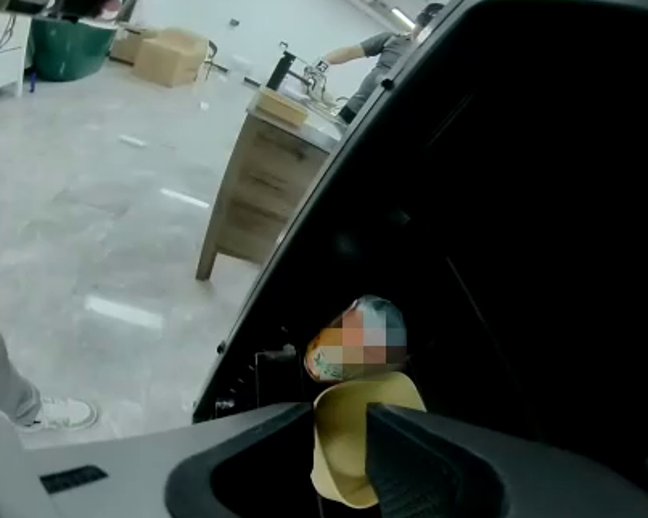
Q1. how far away is the spot at column 161, row 90 from the camera in this shot
A1. 7.9 feet

Q2. What's the distance between the spot at column 278, row 81 and the spot at column 155, row 174?
A2. 3.5 feet

Q3. distance camera the spot at column 322, row 142
A3. 2.5 feet

Q4. Quick one: depth of the spot at column 166, row 142?
A4. 5.6 feet

Q5. Please give distance of the spot at column 166, row 142 from the spot at column 246, row 86.
A5. 12.7 feet

Q6. Need the farther of the spot at column 278, row 81 and the spot at column 225, row 172 from the camera.
A6. The spot at column 278, row 81

